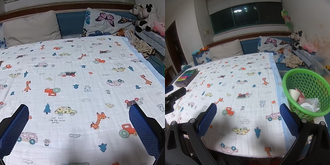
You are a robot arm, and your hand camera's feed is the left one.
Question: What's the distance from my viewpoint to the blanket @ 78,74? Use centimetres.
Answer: Approx. 40.0 centimetres

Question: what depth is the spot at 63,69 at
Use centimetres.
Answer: Approx. 42.0 centimetres

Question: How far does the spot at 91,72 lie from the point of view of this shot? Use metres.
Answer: Approx. 0.405 metres

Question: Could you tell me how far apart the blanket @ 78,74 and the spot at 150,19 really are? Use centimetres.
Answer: Approx. 123.2 centimetres

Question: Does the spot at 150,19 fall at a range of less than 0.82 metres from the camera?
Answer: Nope

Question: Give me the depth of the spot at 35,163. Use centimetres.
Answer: Approx. 18.7 centimetres

